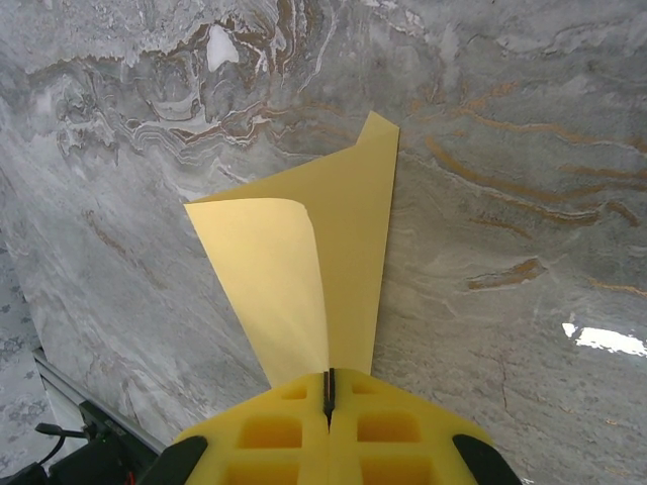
Q: Tell me the distance between the camera and pixel x=190, y=100.
1. 11.8 centimetres
2. 7.1 centimetres
3. 32.6 centimetres
4. 19.6 centimetres
A: 4
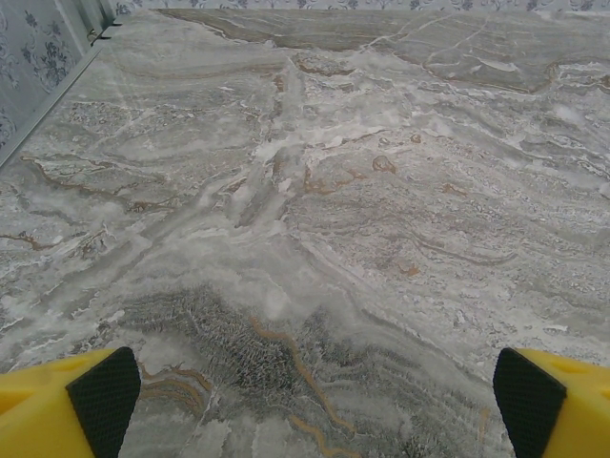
Q: Tell me the distance between the camera and pixel x=409, y=232.
1. 19.7 centimetres
2. 12.9 centimetres
A: 1
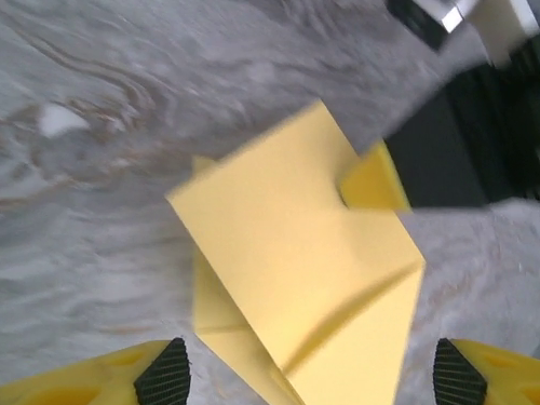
Q: Tell me the distance between the camera and pixel x=271, y=404.
1. 13.0 centimetres
2. 22.2 centimetres
3. 7.6 centimetres
A: 2
